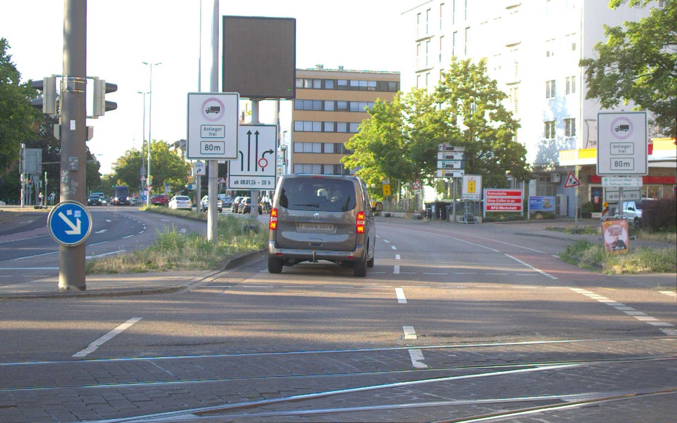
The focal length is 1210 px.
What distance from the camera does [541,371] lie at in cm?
1130

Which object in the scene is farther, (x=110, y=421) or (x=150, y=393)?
(x=150, y=393)

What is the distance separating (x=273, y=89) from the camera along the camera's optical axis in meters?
40.2

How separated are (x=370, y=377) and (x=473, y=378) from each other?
92 centimetres

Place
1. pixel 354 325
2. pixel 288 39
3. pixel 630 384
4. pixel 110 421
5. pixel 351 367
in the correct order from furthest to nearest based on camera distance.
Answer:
1. pixel 288 39
2. pixel 354 325
3. pixel 351 367
4. pixel 630 384
5. pixel 110 421

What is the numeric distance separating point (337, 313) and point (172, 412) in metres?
7.23

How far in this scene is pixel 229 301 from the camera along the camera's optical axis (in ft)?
56.4

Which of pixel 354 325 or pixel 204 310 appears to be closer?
pixel 354 325

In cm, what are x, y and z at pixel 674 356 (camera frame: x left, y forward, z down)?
(-348, 1241, 152)

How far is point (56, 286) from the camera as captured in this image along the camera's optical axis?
2017cm

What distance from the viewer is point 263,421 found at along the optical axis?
8.58 m

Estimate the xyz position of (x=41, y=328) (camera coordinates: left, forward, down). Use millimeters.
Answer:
(3333, 13658, 1355)

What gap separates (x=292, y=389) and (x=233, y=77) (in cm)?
3066

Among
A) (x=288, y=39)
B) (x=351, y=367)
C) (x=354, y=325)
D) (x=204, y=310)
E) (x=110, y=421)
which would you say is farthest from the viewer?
(x=288, y=39)

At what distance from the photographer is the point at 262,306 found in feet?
55.3

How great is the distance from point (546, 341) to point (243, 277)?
942cm

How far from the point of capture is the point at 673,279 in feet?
86.9

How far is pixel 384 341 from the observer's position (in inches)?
516

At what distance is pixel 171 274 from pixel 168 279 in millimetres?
878

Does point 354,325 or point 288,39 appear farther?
point 288,39

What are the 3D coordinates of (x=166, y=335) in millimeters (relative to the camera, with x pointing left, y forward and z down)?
(1871, 13316, 1407)

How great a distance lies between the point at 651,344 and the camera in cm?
1371

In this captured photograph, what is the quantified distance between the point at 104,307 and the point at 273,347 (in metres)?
4.34
